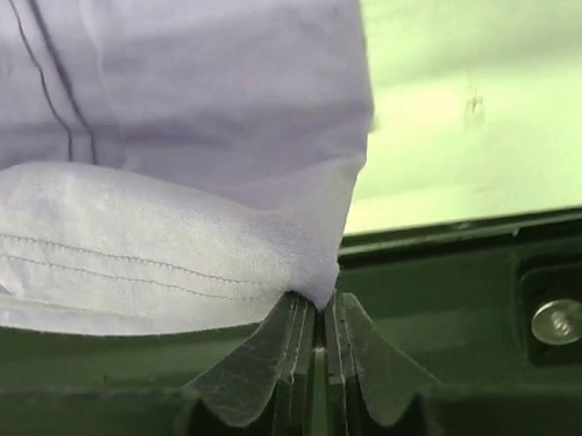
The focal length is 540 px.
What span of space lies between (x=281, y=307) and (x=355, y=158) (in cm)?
13.4

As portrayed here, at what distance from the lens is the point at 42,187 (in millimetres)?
172

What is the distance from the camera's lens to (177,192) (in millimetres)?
164

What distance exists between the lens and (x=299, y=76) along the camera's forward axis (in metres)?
0.234

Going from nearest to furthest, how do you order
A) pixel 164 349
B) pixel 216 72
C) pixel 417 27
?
pixel 417 27
pixel 216 72
pixel 164 349

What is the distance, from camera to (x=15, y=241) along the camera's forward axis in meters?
0.171

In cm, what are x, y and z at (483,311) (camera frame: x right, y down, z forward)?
(10.3, 5.0, 28.1)

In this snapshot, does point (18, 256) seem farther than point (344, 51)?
No

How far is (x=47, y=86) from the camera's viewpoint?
257mm

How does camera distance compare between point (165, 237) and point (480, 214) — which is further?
point (480, 214)

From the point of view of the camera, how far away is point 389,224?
0.870ft

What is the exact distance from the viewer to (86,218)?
16.5 centimetres

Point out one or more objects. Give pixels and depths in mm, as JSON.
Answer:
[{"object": "shirt", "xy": [135, 94], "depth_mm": 252}]

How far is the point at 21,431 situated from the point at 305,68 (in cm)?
21.5

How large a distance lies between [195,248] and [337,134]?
0.115 meters

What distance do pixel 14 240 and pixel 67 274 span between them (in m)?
0.021

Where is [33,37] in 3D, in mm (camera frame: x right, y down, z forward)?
(-114, -80, 246)

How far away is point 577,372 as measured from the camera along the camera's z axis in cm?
28.3
